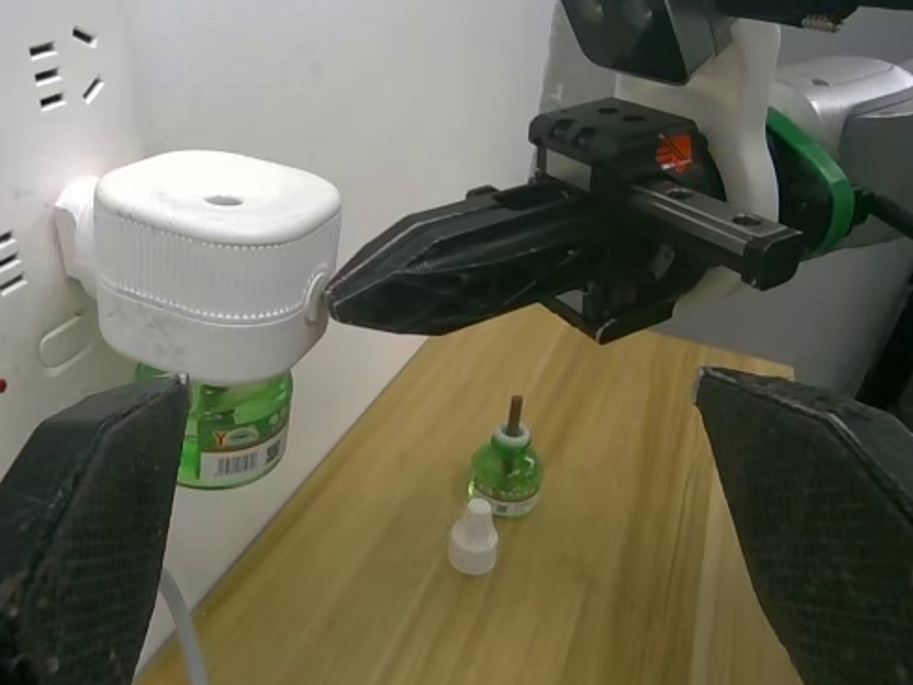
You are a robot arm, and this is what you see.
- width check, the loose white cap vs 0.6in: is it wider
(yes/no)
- Yes
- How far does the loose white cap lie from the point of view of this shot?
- About 15.8in
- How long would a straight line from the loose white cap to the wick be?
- About 2.9in
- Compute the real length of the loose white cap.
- About 1.7in
